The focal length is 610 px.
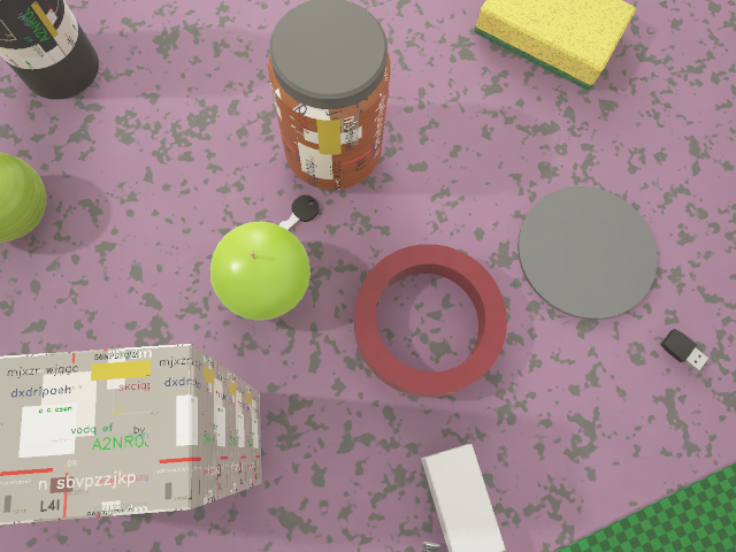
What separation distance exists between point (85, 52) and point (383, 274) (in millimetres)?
287

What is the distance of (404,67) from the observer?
0.503 m

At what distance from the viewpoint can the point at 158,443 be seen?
0.745 feet

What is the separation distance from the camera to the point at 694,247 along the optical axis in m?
0.468

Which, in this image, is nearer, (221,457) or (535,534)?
(221,457)

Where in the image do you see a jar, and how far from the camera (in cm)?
[330,91], 35.0 cm

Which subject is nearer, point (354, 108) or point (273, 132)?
point (354, 108)

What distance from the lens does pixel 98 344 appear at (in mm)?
432

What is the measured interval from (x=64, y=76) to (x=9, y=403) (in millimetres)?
321

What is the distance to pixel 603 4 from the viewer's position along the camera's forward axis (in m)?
0.492

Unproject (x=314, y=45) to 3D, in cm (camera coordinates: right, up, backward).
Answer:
(-3.1, 13.5, -35.8)

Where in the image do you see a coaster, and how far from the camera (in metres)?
[587,252], 0.459 metres

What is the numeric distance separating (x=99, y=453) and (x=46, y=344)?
24.2 centimetres

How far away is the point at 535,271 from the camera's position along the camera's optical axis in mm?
454

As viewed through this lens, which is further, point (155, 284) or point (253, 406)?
point (155, 284)

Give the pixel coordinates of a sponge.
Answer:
(558, 32)

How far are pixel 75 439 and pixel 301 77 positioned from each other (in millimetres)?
226

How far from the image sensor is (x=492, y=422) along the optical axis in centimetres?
42.6

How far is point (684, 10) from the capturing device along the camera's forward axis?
528 millimetres

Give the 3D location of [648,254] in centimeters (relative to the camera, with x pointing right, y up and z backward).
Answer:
(21.1, 1.6, -46.1)
